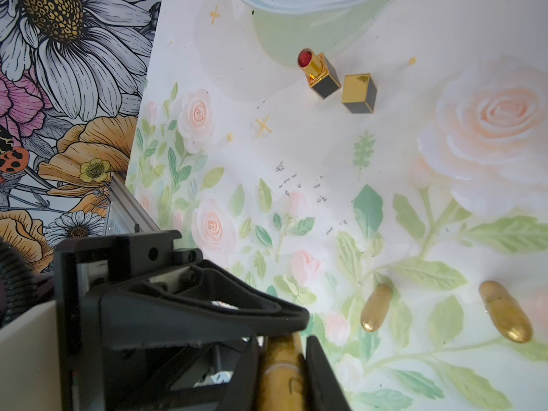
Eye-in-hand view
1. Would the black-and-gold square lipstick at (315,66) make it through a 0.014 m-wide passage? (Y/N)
N
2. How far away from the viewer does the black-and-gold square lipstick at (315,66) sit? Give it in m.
0.216
